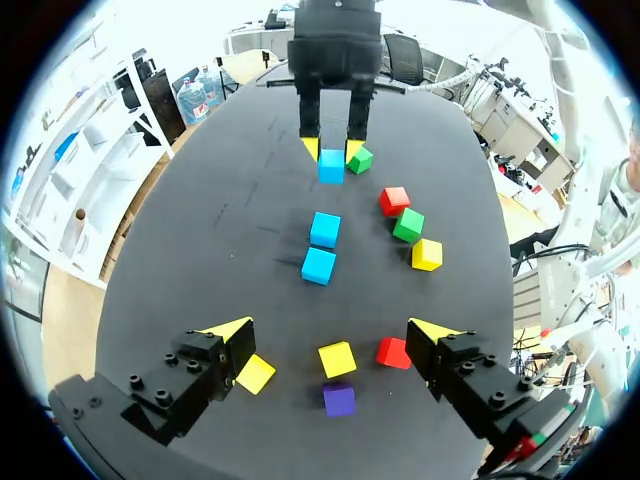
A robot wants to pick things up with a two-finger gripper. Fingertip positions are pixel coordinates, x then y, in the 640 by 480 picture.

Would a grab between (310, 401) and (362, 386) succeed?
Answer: Yes

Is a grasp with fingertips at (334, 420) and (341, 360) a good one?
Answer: No

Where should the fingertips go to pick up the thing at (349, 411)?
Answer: [[313, 398], [360, 393]]

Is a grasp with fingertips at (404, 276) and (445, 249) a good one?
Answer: Yes

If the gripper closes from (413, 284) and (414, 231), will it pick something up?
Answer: No

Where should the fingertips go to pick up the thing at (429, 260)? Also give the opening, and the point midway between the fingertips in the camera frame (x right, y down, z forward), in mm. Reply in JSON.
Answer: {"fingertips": [[426, 234], [426, 286]], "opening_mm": 76, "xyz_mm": [130, 19, 261]}

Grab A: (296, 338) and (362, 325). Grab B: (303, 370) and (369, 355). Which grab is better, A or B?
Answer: B

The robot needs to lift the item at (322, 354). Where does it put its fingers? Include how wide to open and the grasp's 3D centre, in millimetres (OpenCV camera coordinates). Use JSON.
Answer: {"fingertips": [[312, 363], [358, 350]], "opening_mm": 52, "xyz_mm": [6, 122, 205]}

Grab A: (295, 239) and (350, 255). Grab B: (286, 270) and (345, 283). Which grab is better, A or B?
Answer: B

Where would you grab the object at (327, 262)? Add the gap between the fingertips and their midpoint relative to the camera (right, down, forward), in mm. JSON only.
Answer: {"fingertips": [[296, 263], [339, 276]], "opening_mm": 52, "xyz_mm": [-14, 30, 243]}

